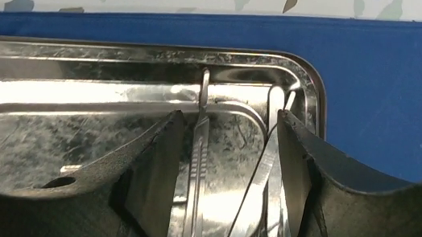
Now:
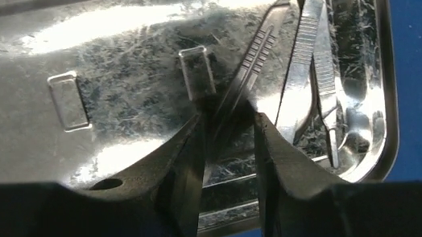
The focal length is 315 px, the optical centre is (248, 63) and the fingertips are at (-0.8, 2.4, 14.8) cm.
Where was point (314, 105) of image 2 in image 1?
[262, 220]
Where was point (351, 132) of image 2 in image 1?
out of view
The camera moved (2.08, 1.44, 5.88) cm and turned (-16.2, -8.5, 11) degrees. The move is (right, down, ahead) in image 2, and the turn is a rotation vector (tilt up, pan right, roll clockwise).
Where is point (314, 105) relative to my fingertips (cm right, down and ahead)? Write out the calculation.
Match in image 1: (262, 220)
Lens distortion: small
Corrected for the turn = (262, 220) rotated by (16.2, 8.5, -11) degrees = (326, 113)
Parallax in x = 326 - 314 = 12 px
Pixels from centre = 326 - 248 = 78 px
Depth = (focal length * move right - pixels from centre * move ahead) / parallax = (315 * 2.08 - 78 * 5.88) / 12 = (655.2 - 458.64) / 12 = 196.56 / 12 = 16.4 cm
Right of the camera = (x - centre x) * depth / focal length = (314 - 248) * 16.4 / 315 = 3.4 cm
Down from the camera = (y - centre y) * depth / focal length = (105 - 63) * 16.4 / 315 = 2.2 cm
From the fingertips = (right, down, depth) - fingertips = (3.4, 2.2, 16.4) - (-0.8, 2.4, 14.8) = (4.2, -0.2, 1.6) cm
Between the fingers? maybe
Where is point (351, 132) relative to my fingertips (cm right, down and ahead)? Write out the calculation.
Match in image 1: out of view, so can't triangulate
Depth by eye ≈ 16.4 cm
Right of the camera = (x - centre x) * depth / focal length = (351 - 248) * 16.4 / 315 = 5.4 cm
Down from the camera = (y - centre y) * depth / focal length = (132 - 63) * 16.4 / 315 = 3.6 cm
From the fingertips = (right, down, depth) - fingertips = (5.4, 3.6, 16.4) - (-0.8, 2.4, 14.8) = (6.2, 1.2, 1.6) cm
Between the fingers? no
